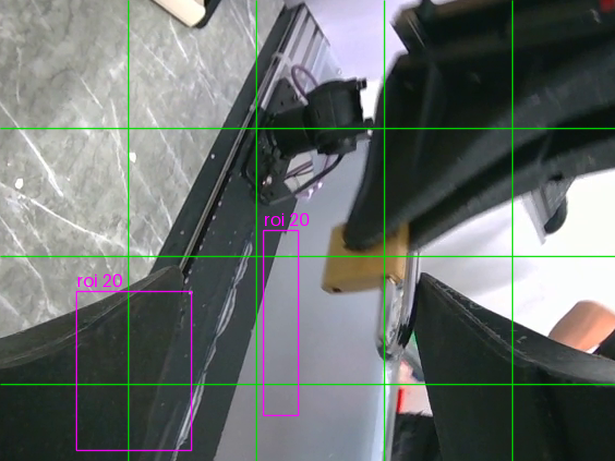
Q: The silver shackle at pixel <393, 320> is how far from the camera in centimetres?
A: 15.3cm
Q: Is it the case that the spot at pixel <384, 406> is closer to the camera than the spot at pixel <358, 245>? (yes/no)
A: no
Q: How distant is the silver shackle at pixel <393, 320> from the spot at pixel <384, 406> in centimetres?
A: 71.3cm
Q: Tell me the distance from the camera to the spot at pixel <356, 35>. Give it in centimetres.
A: 76.9cm
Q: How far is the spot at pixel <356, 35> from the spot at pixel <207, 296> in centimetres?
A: 56.0cm
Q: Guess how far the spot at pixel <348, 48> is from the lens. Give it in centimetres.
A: 79.3cm
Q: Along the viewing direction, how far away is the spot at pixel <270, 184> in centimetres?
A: 56.9cm
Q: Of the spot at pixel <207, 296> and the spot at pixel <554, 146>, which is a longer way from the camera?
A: the spot at pixel <207, 296>
